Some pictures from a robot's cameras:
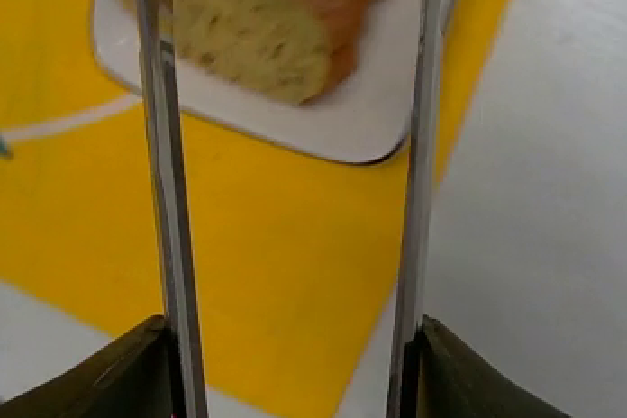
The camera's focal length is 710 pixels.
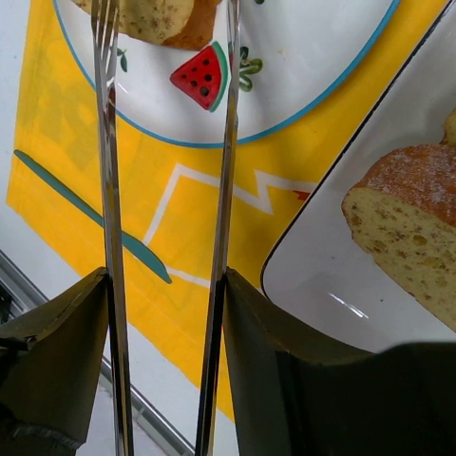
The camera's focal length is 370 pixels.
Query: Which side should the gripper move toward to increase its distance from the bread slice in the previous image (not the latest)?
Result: Right
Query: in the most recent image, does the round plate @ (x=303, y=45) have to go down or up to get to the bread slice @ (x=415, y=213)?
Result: Down
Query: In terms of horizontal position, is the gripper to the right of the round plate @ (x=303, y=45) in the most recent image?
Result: No
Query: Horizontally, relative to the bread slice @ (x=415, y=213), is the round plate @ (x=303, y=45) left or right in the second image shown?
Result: Left
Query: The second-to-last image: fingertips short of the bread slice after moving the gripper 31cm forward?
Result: No
